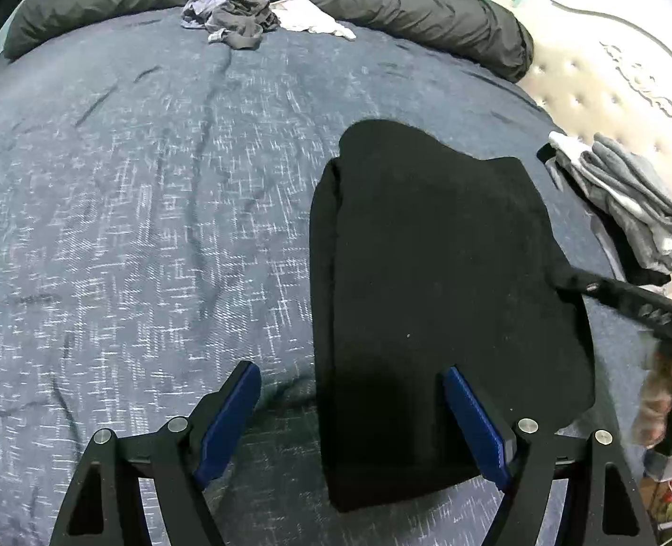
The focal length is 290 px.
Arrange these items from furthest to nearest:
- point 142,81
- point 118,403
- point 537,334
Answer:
point 142,81 → point 537,334 → point 118,403

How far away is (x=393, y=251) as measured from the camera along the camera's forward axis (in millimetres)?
142

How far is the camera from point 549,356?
143 mm

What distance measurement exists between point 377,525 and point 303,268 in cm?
16.8

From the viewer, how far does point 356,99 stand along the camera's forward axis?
33.1 centimetres

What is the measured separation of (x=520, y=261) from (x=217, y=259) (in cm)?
19.6

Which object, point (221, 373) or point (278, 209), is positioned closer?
point (221, 373)

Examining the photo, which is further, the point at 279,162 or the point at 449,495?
the point at 279,162

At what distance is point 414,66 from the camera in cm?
51.2

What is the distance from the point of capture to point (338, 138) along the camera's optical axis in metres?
0.267

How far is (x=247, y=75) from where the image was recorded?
0.295 meters

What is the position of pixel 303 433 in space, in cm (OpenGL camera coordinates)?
(-1.9, -8.8, -14.2)

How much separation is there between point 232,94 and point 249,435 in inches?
12.50

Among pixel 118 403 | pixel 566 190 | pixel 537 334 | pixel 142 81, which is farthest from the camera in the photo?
pixel 566 190

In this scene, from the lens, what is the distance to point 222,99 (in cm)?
25.1

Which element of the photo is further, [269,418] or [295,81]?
[295,81]

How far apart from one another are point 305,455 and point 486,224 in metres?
0.175

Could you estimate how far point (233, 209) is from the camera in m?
0.192

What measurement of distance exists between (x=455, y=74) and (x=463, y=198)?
68.2 cm

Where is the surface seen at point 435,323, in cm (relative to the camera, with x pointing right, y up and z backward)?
(4.7, -2.4, -13.1)

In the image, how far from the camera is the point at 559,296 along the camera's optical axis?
168mm

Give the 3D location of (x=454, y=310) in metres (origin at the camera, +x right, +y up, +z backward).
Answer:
(0.059, -0.018, -0.136)

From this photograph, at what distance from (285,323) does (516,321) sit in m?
0.139
